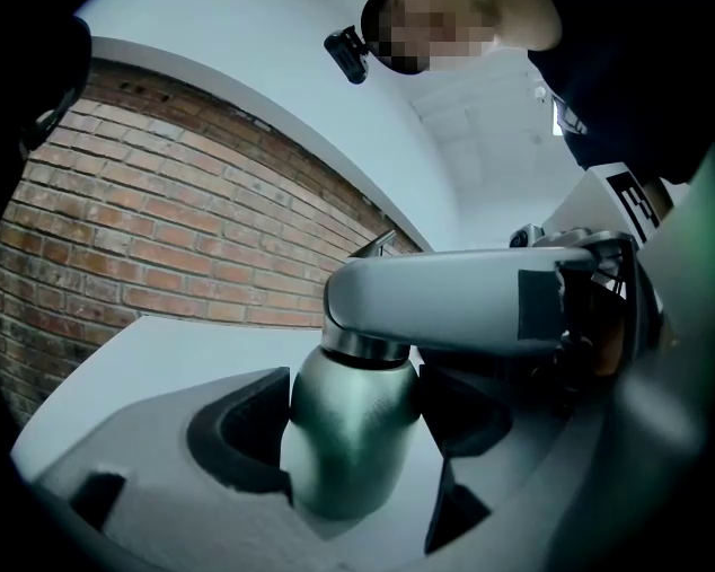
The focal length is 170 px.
[request] Estimate the distance between the camera and point [342, 260]. Report lengths in cm.
[reply] The depth of point [342, 260] is 76.4 centimetres.
[request] What's the spatial distance between point [424, 248] and point [374, 213] (cm)?
[reply] distance from point [424, 248] to point [374, 213] is roughly 62.9 centimetres
[request] Tell me the distance from the viewpoint to point [374, 213]. Report lengths in cm.
[reply] The camera sees point [374, 213] at a depth of 94.4 centimetres.
[request] Point [268, 289] is how far from the camera (cm)?
[reply] In camera coordinates, point [268, 289] has a depth of 51.9 centimetres.
[request] Which is the more distant of point [424, 248] and point [210, 332]?
[reply] Out of point [424, 248] and point [210, 332], the one further from the camera is point [424, 248].
